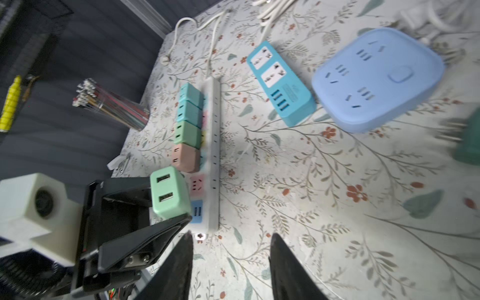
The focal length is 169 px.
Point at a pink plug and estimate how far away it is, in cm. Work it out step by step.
Position in the image: (184, 158)
Opposite edges: (171, 156), (199, 160)
Apparent size = sqrt((199 - 171)**2 + (160 - 156)**2) = 28 px
Real size ~ 4.9 cm
Depth = focal length * real size / apparent size = 169 * 4.9 / 28 = 29.6 cm
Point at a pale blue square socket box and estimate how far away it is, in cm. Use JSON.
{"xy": [376, 77], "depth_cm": 18.2}
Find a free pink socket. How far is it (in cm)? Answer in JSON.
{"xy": [197, 184], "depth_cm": 30.3}
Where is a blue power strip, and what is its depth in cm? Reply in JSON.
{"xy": [283, 85], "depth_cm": 25.4}
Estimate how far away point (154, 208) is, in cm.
14.6
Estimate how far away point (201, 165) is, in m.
0.312
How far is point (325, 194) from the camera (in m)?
0.206
